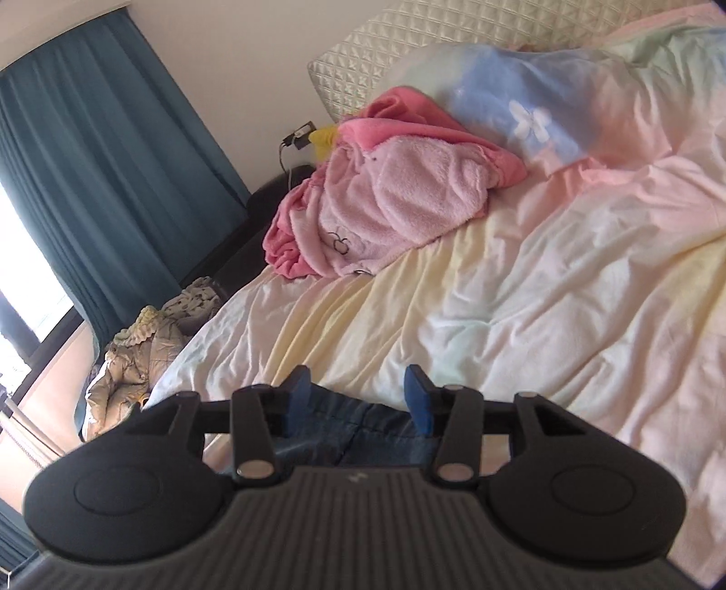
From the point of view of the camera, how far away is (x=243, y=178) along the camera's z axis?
72.92 inches

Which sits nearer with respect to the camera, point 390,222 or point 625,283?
point 625,283

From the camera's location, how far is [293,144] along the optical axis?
1.38m

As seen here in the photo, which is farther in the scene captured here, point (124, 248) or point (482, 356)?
point (124, 248)

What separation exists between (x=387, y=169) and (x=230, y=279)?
2.651ft

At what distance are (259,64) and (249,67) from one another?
0.07 m

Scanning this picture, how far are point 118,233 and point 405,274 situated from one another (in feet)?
5.11

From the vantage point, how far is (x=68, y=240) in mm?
1158

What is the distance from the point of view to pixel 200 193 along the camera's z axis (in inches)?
67.20

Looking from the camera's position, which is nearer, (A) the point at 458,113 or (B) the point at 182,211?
(A) the point at 458,113

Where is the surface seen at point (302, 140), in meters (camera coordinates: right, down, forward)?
(-0.233, -0.659, 1.363)

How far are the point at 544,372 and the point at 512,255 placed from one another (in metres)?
0.17

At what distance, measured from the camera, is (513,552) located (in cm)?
3.5

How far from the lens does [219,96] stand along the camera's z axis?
4.771 feet

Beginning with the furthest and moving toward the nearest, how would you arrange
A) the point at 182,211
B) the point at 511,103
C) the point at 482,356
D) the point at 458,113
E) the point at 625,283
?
1. the point at 182,211
2. the point at 458,113
3. the point at 511,103
4. the point at 482,356
5. the point at 625,283

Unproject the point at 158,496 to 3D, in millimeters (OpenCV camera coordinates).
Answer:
(-34, 35, 43)

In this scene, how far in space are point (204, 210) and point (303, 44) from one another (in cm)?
107.6

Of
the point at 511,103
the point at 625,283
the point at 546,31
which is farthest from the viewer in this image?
the point at 546,31

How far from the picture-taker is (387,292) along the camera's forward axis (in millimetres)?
459

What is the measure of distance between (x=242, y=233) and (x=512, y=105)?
5.581ft

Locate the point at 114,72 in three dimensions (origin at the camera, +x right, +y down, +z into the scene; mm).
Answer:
(-1376, -1248, 1241)

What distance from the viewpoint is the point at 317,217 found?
621 mm

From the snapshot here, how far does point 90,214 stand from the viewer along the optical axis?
1250mm
